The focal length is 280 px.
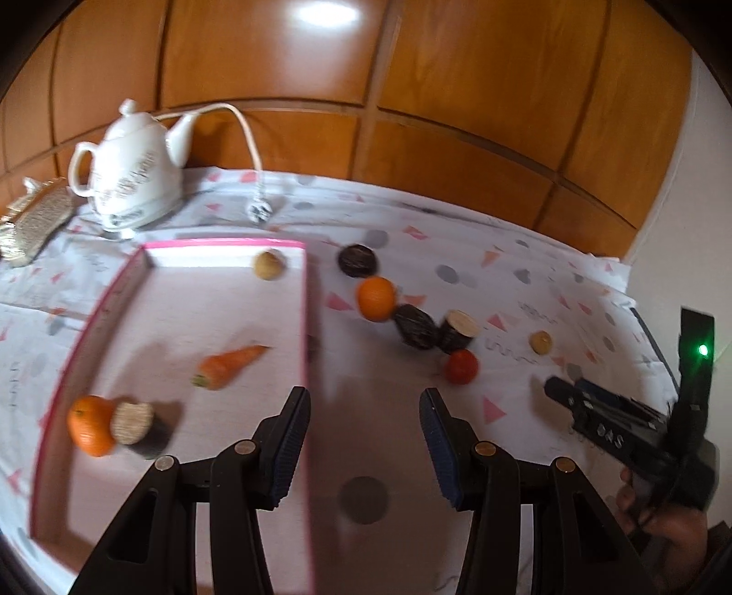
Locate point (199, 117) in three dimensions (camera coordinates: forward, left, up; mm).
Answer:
(323, 277, 341)

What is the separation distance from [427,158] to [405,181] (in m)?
0.06

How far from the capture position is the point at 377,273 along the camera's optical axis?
12.29 inches

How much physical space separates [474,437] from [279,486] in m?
0.06

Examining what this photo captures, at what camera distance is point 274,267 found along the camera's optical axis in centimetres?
25.3

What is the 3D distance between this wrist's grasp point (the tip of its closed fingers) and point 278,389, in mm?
79

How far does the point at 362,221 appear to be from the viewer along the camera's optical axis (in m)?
0.38

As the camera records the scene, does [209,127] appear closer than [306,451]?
No

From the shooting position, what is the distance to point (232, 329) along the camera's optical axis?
21.0 cm

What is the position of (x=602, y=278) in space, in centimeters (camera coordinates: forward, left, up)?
(47.2, -55.7, 9.5)

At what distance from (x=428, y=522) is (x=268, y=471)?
0.418 ft

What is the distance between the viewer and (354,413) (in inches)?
7.28

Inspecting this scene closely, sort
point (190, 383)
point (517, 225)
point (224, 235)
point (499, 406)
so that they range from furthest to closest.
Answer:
point (517, 225) → point (224, 235) → point (499, 406) → point (190, 383)

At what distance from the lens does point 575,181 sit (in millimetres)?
405

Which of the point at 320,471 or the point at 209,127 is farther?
the point at 209,127

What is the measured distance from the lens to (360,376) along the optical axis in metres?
0.21

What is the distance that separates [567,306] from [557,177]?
0.27m

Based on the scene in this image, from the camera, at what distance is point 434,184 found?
44.5cm

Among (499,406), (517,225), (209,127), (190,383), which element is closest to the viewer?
(190,383)

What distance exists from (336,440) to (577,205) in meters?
0.65

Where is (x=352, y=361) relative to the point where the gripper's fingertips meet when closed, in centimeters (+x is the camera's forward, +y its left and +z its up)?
(8.5, 0.8, 0.2)

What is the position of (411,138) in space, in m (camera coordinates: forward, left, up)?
(0.388, -0.079, 0.297)

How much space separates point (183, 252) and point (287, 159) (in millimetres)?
263

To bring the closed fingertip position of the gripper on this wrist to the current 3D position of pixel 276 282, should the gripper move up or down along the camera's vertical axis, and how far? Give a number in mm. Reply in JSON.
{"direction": "up", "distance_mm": 70}

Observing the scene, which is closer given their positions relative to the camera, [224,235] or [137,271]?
[137,271]

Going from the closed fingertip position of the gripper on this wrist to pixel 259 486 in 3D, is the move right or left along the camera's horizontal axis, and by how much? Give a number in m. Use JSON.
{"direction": "left", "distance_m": 0.028}

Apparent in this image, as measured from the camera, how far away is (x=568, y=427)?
0.21m
